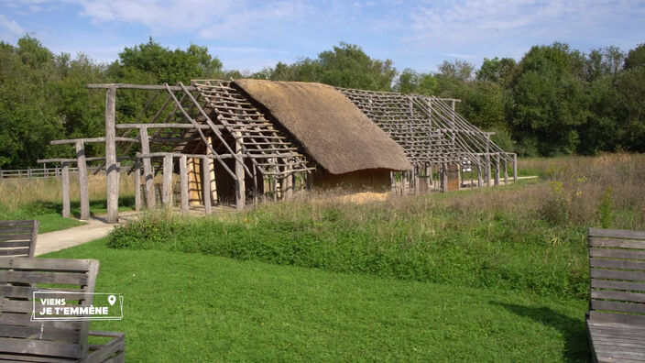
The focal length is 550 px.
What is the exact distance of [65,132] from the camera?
108 feet

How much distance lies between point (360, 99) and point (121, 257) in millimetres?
16706

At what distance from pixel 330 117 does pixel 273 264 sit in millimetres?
12055

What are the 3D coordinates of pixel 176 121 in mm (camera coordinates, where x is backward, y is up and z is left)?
(-22047, 2426, 5907)

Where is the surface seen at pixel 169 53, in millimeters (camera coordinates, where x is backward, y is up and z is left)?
(-39938, 9359, 11238)

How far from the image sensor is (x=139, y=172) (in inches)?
706

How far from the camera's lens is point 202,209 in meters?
18.3

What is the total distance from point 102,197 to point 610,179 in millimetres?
17407

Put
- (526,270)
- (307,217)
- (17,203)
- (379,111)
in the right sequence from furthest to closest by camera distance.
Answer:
1. (379,111)
2. (17,203)
3. (307,217)
4. (526,270)

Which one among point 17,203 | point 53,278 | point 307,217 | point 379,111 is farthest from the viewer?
point 379,111

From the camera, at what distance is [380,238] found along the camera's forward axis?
898 centimetres

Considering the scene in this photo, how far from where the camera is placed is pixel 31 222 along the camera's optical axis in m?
5.64

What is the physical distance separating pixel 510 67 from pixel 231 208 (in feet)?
162

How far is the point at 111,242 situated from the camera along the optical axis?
10922 mm

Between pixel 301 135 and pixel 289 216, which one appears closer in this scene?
pixel 289 216

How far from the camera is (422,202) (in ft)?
40.7

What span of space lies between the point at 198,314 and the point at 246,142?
12.4 meters

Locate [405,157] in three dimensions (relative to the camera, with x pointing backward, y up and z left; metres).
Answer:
(-21.31, 0.95, -3.24)

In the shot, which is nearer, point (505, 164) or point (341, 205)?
point (341, 205)

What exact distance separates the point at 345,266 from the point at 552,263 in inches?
115

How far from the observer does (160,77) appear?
39.2 metres

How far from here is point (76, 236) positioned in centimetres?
1288

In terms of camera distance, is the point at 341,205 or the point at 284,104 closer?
the point at 341,205
